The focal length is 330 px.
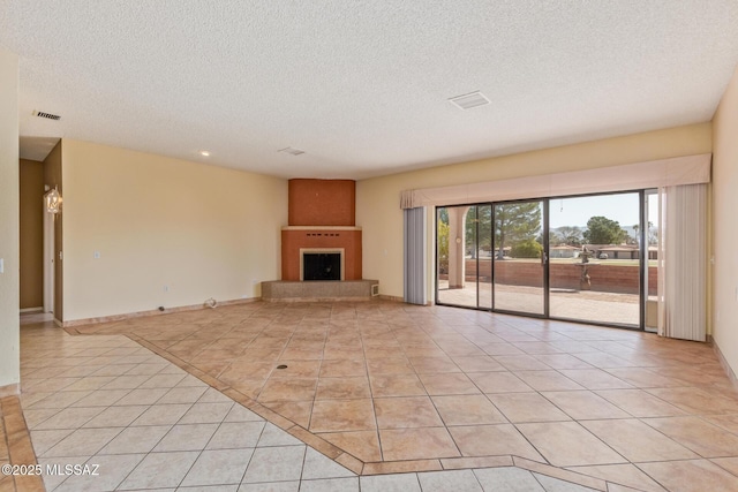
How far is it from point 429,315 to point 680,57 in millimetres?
4529

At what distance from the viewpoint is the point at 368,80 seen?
3158 millimetres

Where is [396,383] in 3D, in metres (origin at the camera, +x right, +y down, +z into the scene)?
(0.25, 1.26, 3.04)

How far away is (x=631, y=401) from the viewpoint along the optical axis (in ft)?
8.71

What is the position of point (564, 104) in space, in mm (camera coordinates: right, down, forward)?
(2176, -1579, 3674)

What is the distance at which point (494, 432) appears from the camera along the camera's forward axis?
2229mm

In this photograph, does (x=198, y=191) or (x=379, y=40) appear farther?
(x=198, y=191)

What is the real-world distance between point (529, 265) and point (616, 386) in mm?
3180

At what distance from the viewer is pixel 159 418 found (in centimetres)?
244

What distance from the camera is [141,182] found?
5.75 metres

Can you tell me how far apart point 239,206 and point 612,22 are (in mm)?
6621

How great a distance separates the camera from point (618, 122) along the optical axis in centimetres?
420

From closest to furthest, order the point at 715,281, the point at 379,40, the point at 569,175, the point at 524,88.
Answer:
the point at 379,40, the point at 524,88, the point at 715,281, the point at 569,175

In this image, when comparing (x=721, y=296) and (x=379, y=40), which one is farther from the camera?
(x=721, y=296)

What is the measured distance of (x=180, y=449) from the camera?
2062 millimetres

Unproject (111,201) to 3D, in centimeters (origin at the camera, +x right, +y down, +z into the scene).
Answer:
(-424, -74, 543)

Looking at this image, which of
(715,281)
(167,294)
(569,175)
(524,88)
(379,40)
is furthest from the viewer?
(167,294)

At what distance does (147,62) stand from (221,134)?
73.3 inches

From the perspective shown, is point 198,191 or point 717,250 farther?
point 198,191

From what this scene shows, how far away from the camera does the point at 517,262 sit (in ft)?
19.9

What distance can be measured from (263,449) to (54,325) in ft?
17.5

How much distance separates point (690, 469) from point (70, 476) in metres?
3.46

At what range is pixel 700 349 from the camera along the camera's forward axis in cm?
393
